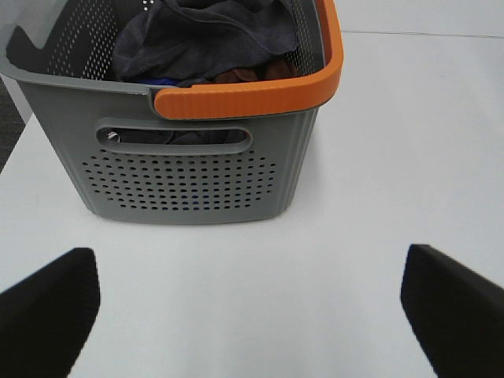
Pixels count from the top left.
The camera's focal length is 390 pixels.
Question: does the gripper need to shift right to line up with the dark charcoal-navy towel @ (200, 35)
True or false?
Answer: False

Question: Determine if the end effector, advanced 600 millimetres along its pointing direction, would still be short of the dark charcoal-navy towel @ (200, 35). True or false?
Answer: False

